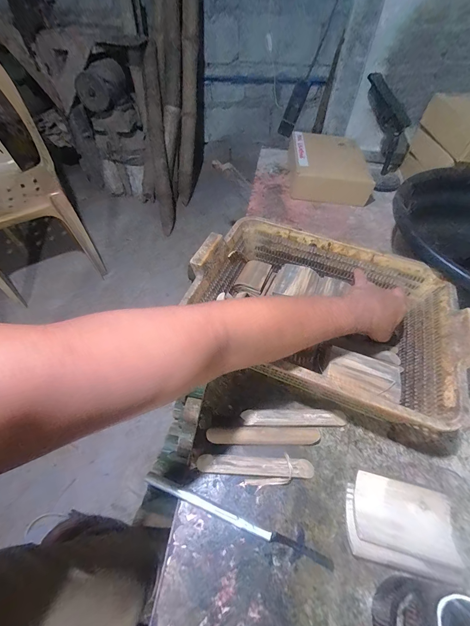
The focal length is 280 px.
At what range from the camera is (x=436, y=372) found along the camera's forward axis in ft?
1.303

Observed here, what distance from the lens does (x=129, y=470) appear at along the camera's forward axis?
0.856 metres

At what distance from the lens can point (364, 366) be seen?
1.322 feet

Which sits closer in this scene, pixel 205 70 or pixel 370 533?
pixel 370 533

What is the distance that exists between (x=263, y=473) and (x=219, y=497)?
0.064 meters

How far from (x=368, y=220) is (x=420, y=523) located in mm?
654

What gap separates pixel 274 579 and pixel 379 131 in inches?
43.33

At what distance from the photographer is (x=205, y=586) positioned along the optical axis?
1.053 feet

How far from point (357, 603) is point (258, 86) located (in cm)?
196.6

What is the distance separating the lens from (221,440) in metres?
0.398

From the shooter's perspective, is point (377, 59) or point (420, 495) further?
point (377, 59)

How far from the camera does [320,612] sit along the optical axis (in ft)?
1.038

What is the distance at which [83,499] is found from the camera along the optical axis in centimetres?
81.1

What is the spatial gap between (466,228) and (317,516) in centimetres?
70.7

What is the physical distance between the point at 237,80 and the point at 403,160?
1091 mm

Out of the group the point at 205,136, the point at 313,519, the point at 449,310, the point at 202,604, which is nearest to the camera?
the point at 202,604

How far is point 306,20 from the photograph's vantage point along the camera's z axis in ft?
4.129

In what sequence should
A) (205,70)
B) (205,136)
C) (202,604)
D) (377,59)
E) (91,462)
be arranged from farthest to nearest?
1. (205,136)
2. (205,70)
3. (91,462)
4. (377,59)
5. (202,604)

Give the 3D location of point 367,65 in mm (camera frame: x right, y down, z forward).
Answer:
(353, -667, 727)

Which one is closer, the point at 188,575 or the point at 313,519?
the point at 188,575

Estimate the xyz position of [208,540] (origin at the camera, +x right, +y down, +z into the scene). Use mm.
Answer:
(-32, 273, 345)

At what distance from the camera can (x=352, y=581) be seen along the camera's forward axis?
33.2 cm

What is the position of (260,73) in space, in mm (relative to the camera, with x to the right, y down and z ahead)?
(132, -1290, 1447)
